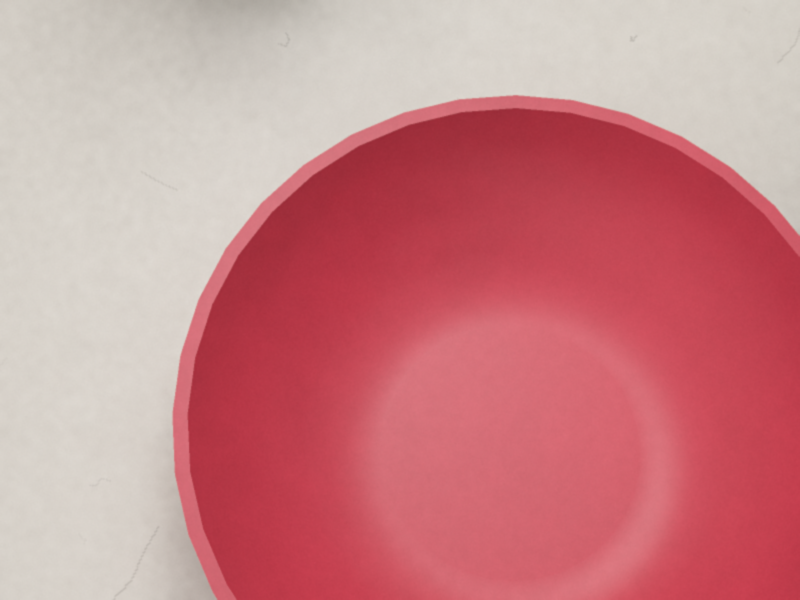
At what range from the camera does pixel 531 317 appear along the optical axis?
0.334 m

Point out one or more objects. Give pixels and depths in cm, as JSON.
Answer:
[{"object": "bowl", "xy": [499, 370], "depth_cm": 33.0}]

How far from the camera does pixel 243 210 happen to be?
1.133ft

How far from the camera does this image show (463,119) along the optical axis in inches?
12.39

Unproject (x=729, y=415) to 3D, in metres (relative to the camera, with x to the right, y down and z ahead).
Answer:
(0.071, 0.025, 0.321)

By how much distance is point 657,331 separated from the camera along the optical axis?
330mm

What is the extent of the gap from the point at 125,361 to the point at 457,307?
7.6 centimetres

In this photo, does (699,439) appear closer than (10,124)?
Yes

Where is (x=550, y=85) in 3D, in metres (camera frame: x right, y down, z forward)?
(0.036, -0.051, 0.356)

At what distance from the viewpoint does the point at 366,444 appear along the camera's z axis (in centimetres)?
32.5

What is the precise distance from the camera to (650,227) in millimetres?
325

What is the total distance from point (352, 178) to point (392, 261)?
2.4 centimetres

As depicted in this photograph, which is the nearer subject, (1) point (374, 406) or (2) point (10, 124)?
(1) point (374, 406)

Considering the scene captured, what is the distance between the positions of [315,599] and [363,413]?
45mm

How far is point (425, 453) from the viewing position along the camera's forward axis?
32.4cm

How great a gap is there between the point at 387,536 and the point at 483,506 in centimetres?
2.2

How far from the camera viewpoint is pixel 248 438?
1.015ft
